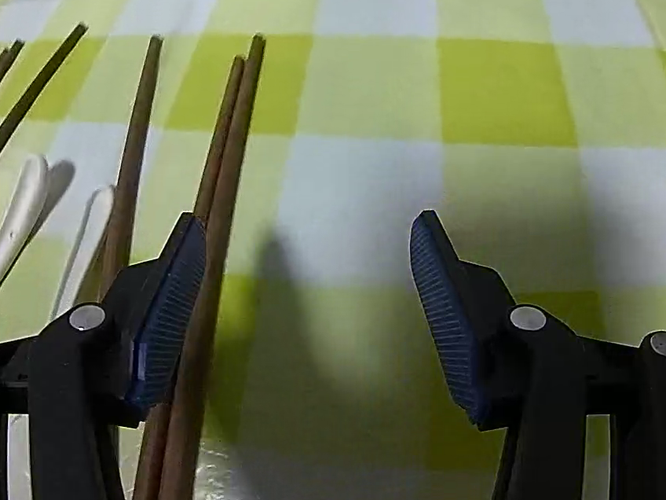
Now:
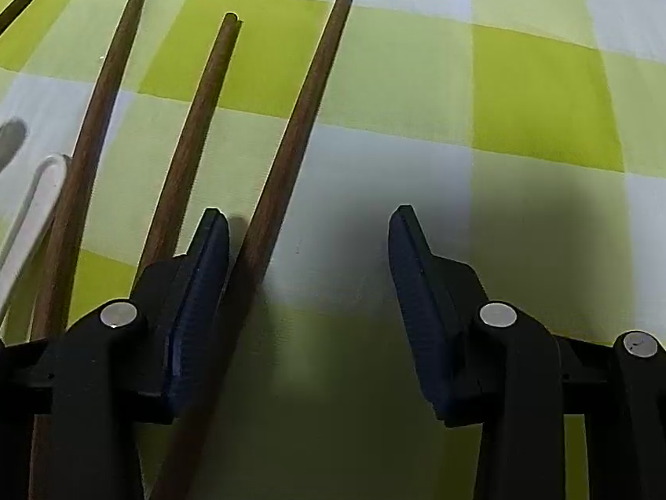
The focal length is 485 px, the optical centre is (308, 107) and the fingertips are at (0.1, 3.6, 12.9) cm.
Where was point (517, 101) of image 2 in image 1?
[483, 99]
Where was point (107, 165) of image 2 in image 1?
[146, 190]
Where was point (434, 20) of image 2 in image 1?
[408, 40]
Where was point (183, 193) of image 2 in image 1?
[210, 206]
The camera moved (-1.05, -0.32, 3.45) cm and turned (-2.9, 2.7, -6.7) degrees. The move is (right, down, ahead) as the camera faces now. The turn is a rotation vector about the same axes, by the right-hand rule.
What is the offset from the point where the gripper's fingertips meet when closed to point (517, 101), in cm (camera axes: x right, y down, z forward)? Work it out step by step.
Same point in image 1: (483, 99)
Lens distortion: too large to triangulate
Estimated depth ≈ 15.6 cm
Right of the camera ≈ 7.2 cm
Down from the camera ≈ -0.2 cm
From the fingertips = (right, down, depth) - fingertips = (7.2, -0.2, 15.6) - (0.1, 3.6, 12.9) = (7.1, -3.8, 2.7) cm
Between the fingers? no
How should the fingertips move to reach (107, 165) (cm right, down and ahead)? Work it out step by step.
Same point in image 1: (146, 190)
Lens distortion: large, but it mostly cancels out here
Without the rotation = (146, 190) rotated by (2.9, -2.7, 6.7) degrees = (114, 145)
Parallax in y = 145 - 165 = -20 px
Pixels from centre = 145 - 107 = 38 px
Depth = (focal length × move down - pixels from centre × move ahead) / parallax = (485 × (-0.32) - 38 × 3.45) / (-20) = (-155.2 - 131.1) / (-20) = -286.3 / (-20) = 14.3 cm
Right of the camera ≈ -6.3 cm
Down from the camera ≈ 1.8 cm
From the fingertips = (right, down, depth) - fingertips = (-6.3, 1.8, 14.3) - (0.1, 3.6, 12.9) = (-6.4, -1.8, 1.4) cm
Between the fingers? no
